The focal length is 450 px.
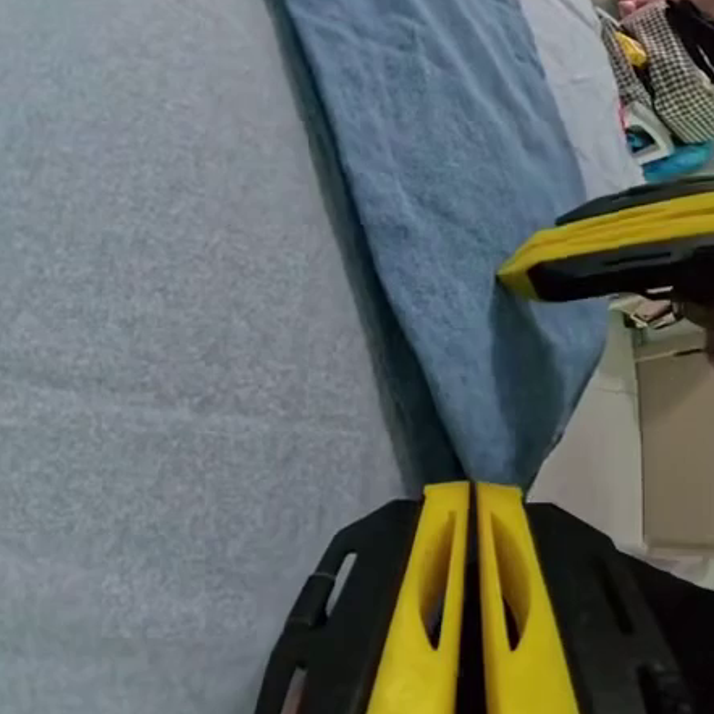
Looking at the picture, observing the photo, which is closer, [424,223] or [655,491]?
[424,223]

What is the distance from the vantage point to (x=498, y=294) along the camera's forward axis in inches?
9.48

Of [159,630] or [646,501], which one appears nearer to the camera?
[159,630]

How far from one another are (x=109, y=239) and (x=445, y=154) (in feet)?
0.575

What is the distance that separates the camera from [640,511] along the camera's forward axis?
1630mm

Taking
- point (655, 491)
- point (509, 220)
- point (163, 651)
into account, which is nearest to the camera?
point (163, 651)

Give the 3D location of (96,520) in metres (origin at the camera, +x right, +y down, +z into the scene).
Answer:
(-0.084, 0.044, 0.128)

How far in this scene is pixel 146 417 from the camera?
0.146 m

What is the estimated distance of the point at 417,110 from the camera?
0.806 ft

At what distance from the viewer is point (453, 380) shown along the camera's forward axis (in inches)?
7.99

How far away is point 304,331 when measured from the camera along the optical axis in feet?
0.604

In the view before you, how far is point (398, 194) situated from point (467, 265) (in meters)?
0.051

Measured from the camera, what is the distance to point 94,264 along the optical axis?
0.150 m

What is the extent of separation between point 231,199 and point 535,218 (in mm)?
187

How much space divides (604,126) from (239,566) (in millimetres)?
486

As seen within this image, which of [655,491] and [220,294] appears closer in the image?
[220,294]

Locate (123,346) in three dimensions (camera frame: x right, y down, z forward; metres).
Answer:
(-0.078, -0.008, 0.148)

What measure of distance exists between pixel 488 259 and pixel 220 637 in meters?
0.218

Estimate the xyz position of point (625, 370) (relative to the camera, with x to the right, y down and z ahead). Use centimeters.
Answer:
(118.3, 0.5, 182.2)

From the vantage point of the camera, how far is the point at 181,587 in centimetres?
13.4

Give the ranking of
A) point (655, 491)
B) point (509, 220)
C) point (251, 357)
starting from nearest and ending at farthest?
point (251, 357) < point (509, 220) < point (655, 491)

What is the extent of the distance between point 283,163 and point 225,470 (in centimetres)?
13.0

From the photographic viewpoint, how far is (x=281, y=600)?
0.487 feet
